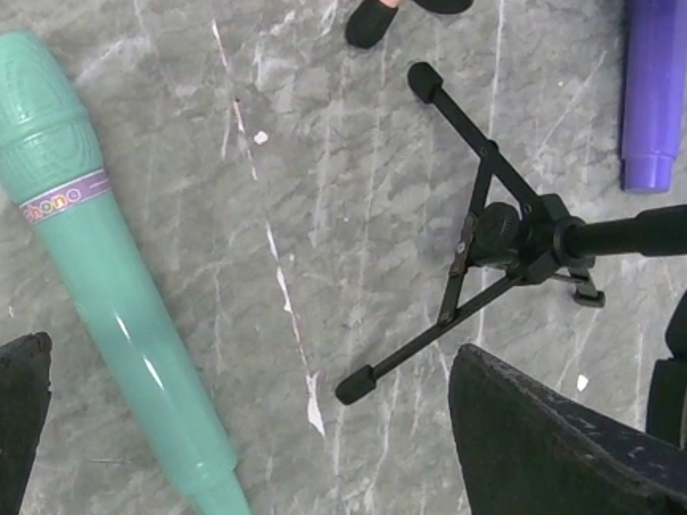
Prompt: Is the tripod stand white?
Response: No, the tripod stand is black.

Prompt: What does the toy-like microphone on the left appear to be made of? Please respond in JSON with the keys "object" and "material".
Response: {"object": "microphone", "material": "plastic"}

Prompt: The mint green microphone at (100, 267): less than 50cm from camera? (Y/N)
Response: Y.

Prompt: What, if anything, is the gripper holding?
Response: Nothing

